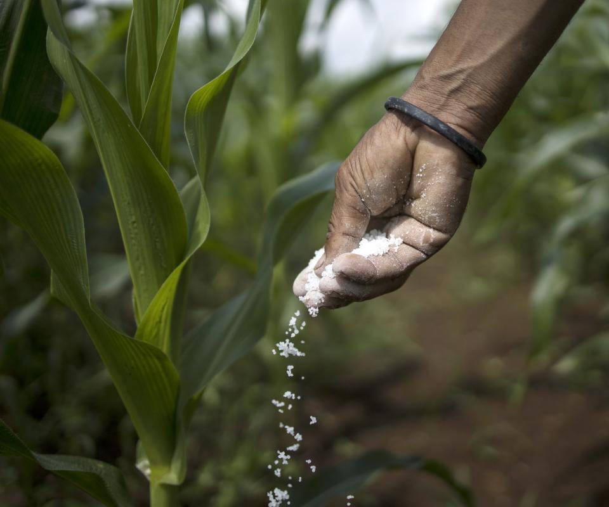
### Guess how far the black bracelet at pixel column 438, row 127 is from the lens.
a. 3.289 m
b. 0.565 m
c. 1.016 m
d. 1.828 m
b

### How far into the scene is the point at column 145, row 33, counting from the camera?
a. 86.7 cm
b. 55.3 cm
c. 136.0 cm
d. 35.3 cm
b

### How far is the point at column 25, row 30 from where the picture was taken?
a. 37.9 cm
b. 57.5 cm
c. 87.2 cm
b

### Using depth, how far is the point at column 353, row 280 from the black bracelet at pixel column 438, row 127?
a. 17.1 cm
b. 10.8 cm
b

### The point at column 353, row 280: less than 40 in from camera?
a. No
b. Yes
b

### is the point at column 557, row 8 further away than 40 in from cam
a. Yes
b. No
b

